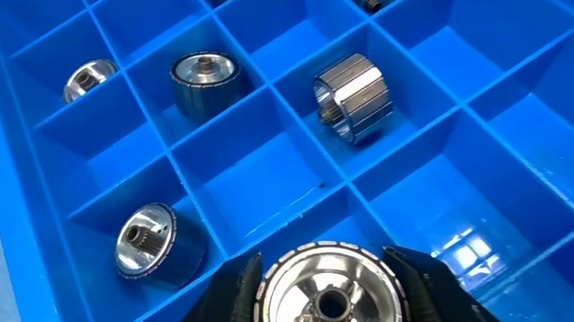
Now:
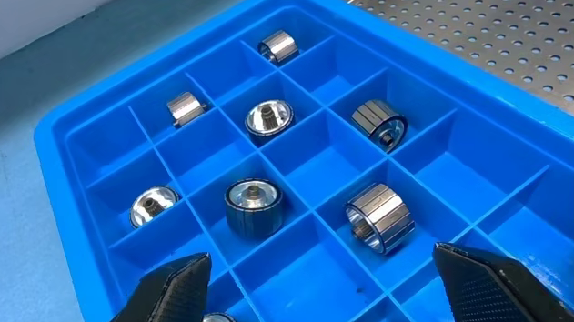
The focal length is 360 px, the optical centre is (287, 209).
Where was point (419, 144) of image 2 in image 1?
[412, 7]
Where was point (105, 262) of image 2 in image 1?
[22, 141]
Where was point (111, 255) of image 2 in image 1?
[36, 136]
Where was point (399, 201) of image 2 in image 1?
[377, 75]
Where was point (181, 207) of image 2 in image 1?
[117, 82]
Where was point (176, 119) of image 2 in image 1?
out of view
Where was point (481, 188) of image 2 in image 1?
[482, 70]
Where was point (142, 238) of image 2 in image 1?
[72, 117]
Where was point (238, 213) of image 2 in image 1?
[185, 89]
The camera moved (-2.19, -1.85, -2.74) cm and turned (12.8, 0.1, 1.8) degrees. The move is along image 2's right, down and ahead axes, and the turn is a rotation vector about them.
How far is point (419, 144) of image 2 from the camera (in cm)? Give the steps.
Match in image 1: (412, 7)
Lens distortion: small
With the camera's turn undone = (412, 7) rotated by (-12.8, -0.1, -1.8) degrees = (395, 99)
Disparity in y = 99 - 144 = -45 px
Pixels from centre = 99 - 209 = -110 px
Depth = (focal length * move down - pixels from centre * move ahead) / disparity = (360 * (-1.85) - (-110) * (-2.74)) / (-45) = (-666 - 301.4) / (-45) = -967.4 / (-45) = 21.5 cm
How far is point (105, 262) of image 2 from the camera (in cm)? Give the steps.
Match in image 1: (22, 141)
Lens distortion: too large to triangulate
Depth by eye ~ 18.3 cm
